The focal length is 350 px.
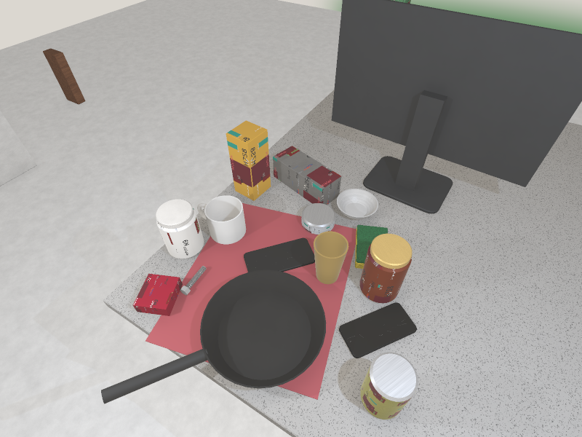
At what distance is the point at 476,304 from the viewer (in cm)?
74.1

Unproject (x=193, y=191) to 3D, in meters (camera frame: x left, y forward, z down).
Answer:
(0.635, 2.250, -0.177)

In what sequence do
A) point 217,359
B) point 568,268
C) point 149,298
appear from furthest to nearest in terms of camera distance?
point 568,268
point 149,298
point 217,359

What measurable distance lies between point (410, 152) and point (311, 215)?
1.018ft

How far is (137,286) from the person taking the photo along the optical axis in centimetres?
77.4

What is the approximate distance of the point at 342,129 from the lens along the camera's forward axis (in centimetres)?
120.2

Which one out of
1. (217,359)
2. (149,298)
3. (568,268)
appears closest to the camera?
(217,359)

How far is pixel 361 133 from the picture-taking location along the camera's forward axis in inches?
46.58

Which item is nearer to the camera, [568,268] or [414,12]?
[414,12]

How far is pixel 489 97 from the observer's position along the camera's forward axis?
742 millimetres

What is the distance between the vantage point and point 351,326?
0.698m

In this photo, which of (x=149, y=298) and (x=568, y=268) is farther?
(x=568, y=268)

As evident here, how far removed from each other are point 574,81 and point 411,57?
0.309 metres

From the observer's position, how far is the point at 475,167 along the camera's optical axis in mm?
854

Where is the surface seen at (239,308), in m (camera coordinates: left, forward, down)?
(0.108, 0.730, 0.189)

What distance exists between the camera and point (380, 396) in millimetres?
526

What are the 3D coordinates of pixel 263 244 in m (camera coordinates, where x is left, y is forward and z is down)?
(0.067, 0.853, 0.063)

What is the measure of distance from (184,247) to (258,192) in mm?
266

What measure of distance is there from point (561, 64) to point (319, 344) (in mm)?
682

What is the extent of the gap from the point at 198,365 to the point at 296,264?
29.2 centimetres

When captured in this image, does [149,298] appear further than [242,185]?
No

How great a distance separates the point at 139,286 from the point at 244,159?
1.262 ft

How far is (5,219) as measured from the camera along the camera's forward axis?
2.083 meters
